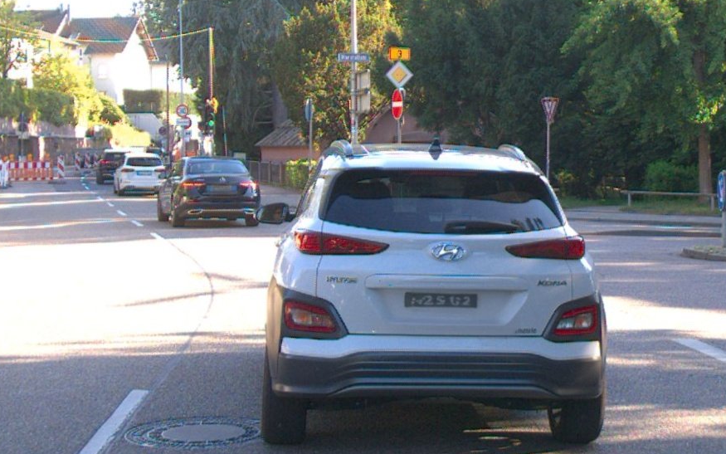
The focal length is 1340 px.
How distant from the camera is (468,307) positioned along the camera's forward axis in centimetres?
640

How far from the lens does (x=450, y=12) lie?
139 ft

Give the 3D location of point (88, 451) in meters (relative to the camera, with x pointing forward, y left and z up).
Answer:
(6.97, 1.38, -1.07)

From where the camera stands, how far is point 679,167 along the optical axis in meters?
54.1

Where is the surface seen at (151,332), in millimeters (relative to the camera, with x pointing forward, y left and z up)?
(11533, 1776, -843)

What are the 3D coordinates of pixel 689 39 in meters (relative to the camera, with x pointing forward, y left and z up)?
(38.58, -9.58, 5.22)

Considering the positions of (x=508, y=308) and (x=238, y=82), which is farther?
(x=238, y=82)

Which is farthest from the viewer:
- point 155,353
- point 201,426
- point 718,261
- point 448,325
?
point 718,261

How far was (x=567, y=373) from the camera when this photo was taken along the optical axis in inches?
248

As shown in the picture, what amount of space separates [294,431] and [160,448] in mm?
1055

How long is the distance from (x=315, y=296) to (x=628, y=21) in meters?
33.7

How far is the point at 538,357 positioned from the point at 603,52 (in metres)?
33.0

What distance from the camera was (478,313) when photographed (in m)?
6.39

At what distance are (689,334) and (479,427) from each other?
5.54 metres

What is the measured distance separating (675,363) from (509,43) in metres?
30.9

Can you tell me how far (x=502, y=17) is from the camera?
131 feet

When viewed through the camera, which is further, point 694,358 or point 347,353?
point 694,358

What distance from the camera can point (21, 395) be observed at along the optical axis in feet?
28.2

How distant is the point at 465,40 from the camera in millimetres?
40569

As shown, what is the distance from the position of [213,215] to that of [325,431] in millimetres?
21682

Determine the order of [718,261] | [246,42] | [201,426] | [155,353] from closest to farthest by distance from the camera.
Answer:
[201,426], [155,353], [718,261], [246,42]

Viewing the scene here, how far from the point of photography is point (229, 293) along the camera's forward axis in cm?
1471

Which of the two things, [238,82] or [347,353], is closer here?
[347,353]
